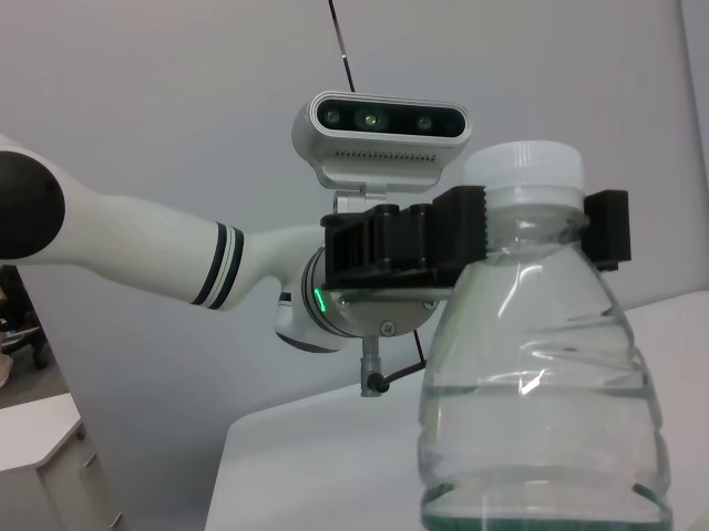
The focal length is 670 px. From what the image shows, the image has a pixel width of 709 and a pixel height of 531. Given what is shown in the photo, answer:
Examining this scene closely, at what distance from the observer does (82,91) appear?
68.6cm

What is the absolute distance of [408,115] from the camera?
32.4 cm

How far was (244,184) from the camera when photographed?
2.400 feet

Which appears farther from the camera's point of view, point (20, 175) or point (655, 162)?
point (655, 162)

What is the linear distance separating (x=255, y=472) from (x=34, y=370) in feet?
11.796

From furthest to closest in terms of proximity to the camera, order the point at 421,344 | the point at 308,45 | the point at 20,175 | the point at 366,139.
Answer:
the point at 421,344
the point at 308,45
the point at 20,175
the point at 366,139

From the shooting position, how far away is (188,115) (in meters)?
0.707

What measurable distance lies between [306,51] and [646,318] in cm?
47.8

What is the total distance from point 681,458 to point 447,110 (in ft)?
1.164

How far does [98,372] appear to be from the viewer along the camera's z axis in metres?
0.754

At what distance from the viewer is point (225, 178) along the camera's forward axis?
2.386ft

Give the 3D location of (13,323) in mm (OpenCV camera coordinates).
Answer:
(-2111, 341, 4109)

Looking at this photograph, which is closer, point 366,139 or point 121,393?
point 366,139

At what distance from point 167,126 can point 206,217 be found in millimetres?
102

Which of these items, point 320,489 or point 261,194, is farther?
point 261,194

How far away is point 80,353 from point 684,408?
60.9cm

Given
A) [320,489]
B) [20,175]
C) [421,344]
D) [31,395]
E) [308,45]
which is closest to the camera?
[20,175]

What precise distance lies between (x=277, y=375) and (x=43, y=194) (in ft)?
1.468

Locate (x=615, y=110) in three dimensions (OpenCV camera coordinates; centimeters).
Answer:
(27.9, -17.4, 74.5)

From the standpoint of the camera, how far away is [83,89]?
2.251ft

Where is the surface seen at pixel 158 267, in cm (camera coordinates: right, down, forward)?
(-12.3, 0.0, 40.9)

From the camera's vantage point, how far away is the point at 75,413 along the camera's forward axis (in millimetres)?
1523

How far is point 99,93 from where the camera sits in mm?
689
